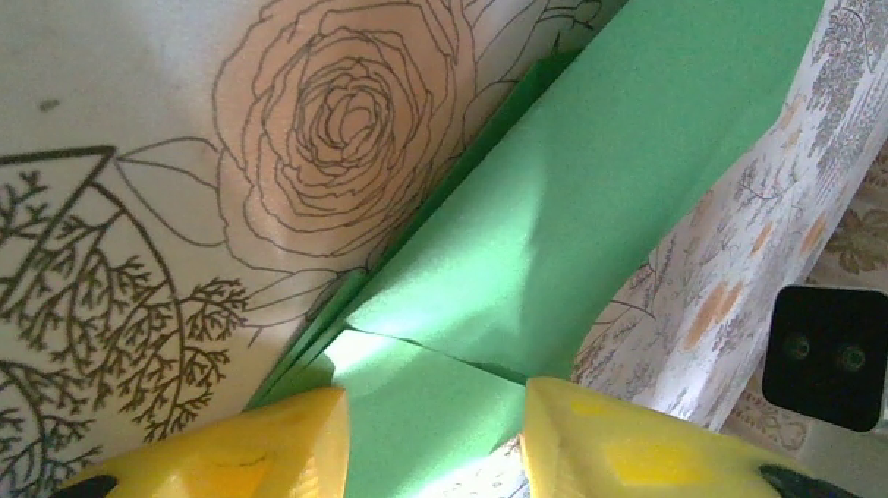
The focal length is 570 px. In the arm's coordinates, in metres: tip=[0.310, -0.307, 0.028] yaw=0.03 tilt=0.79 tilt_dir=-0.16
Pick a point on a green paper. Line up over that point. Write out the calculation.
Green paper: at (501, 283)
Going straight down, the gripper lands at: (397, 377)
Offset right in the picture: about 0.022 m
Offset up in the picture: about 0.010 m
Picture right, in the arm's axes = (cos(yaw), sin(yaw)) = (cos(0.03), sin(0.03)) = (1.000, 0.030)
Picture up, in the arm's axes = (-sin(yaw), cos(yaw)) = (-0.030, 1.000)
Move = offset right * picture right + offset up * picture up = 0.022 * (1.000, 0.030) + 0.010 * (-0.030, 1.000) = (0.022, 0.011) m
Target = tip + move = (0.310, -0.307) + (0.022, 0.011) = (0.332, -0.296) m
Length of the move = sqrt(0.022^2 + 0.011^2) = 0.025 m
Lined up before moving (within 0.02 m)? 0.025 >= 0.02, so no
